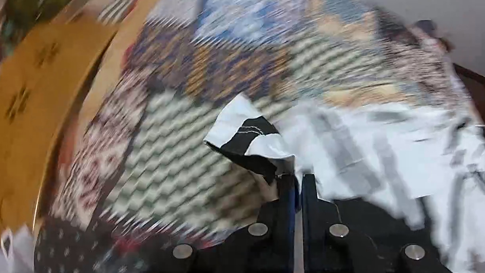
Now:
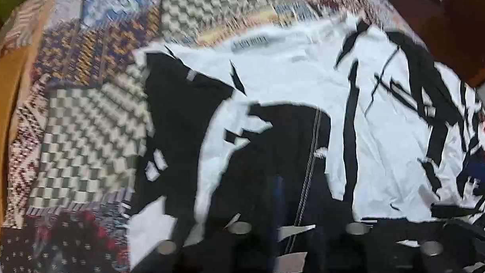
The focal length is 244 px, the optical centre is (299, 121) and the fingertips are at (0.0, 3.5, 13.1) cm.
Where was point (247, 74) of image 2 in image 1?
[384, 146]
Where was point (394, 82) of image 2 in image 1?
[483, 171]
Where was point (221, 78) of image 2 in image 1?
[364, 145]
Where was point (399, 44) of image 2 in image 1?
out of view
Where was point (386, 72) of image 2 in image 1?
[479, 163]
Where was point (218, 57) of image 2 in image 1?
[361, 123]
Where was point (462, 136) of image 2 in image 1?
out of view
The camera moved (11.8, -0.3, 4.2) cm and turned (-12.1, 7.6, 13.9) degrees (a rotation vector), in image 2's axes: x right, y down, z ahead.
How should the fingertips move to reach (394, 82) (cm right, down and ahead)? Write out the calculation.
In image 1: (483, 171)
Lens distortion: too large to triangulate
Depth by eye: about 28.3 cm
Right of the camera: about 11.8 cm
Down from the camera: about -4.9 cm
Offset = (right, down, depth) - fingertips = (11.8, -4.9, 28.3) - (0.0, 3.5, 13.1) = (11.8, -8.4, 15.2) cm
Between the fingers? no
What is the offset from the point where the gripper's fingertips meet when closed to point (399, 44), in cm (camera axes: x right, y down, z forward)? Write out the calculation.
In image 1: out of view, so can't triangulate
Depth by eye: about 31.0 cm
Right of the camera: about 14.0 cm
Down from the camera: about -10.8 cm
Offset = (right, down, depth) - fingertips = (14.0, -10.8, 31.0) - (0.0, 3.5, 13.1) = (14.0, -14.3, 17.9) cm
Between the fingers? no
